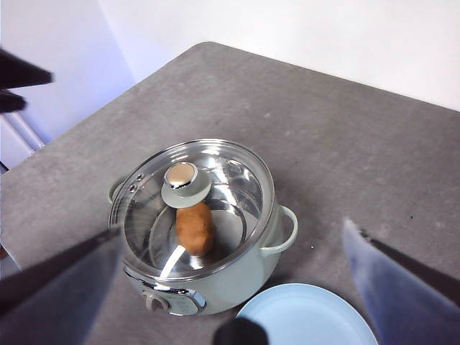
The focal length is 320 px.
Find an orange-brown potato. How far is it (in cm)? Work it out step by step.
Location: (194, 221)
Opposite edges: (176, 228), (213, 228)
Span in the image = 213 - 176 = 37 px
True span ≈ 5.4 cm
Depth = focal length · true span / span in the image = 320 · 5.4 / 37 = 46.7 cm
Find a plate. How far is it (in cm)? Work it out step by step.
Location: (305, 314)
Opposite edges: (238, 314), (359, 314)
Span in the image = 359 - 238 = 121 px
True span ≈ 16.2 cm
Depth = focal length · true span / span in the image = 320 · 16.2 / 121 = 42.8 cm
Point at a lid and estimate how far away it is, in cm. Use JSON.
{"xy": [219, 172], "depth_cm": 53.5}
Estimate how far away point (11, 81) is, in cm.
25.8
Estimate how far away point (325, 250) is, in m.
0.519
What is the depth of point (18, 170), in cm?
78.1
